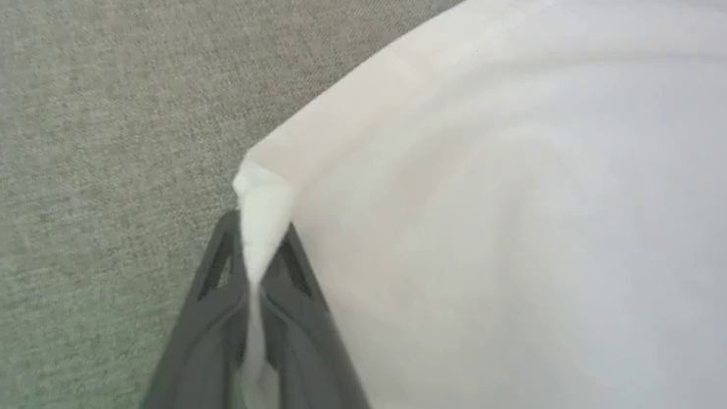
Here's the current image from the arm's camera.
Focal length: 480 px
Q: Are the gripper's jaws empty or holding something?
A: Holding something
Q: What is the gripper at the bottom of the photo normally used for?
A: It is used for grasping and moving objects.
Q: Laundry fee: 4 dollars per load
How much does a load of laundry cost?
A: 4 dollars
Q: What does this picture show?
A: A dark gripper is pinching the edge of a piece of white fabric over a grey woven surface.
Q: So how far away from us is the point at (x=579, y=226) in this picture? Round it.
A: Approximately 13 cm.
